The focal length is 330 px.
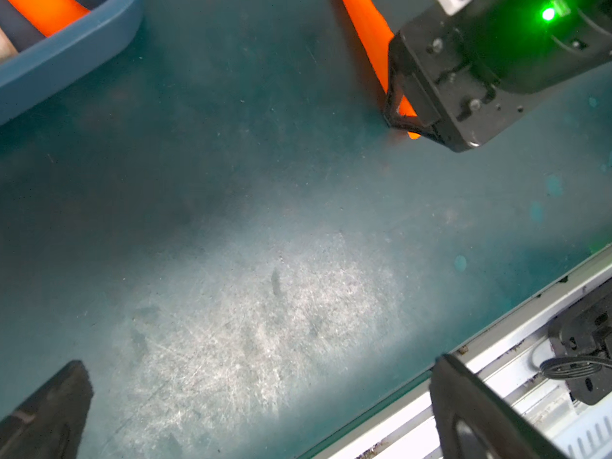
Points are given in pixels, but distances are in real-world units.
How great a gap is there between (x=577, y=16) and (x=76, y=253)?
265 millimetres

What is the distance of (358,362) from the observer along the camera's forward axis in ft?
0.874

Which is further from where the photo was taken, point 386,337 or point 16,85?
point 386,337

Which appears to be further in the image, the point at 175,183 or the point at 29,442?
the point at 175,183

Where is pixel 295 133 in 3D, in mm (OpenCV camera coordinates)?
(-9, -68, 244)

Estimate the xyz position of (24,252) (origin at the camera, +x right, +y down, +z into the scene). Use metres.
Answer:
(-0.177, 0.014, 0.180)

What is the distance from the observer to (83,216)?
0.192 metres

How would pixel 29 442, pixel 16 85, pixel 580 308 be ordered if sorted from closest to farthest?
pixel 29 442 < pixel 16 85 < pixel 580 308

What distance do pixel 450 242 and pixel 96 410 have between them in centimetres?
28.6

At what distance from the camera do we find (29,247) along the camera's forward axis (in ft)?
0.593

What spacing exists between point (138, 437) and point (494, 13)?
0.966ft

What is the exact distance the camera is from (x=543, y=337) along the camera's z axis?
0.330 metres

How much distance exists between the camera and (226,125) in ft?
0.737

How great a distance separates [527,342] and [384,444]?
15.1cm

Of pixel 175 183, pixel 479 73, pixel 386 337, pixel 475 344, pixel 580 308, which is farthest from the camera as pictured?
pixel 580 308

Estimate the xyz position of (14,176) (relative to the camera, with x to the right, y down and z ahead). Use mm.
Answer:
(-184, -31, 176)

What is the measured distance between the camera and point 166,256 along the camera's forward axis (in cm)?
21.2

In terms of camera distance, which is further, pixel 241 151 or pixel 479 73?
pixel 241 151

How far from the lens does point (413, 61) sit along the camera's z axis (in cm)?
18.0

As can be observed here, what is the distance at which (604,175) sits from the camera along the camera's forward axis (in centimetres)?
35.5

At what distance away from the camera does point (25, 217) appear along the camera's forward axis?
7.05 inches

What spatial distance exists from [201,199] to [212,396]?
12.8cm

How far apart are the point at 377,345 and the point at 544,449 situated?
0.199 m
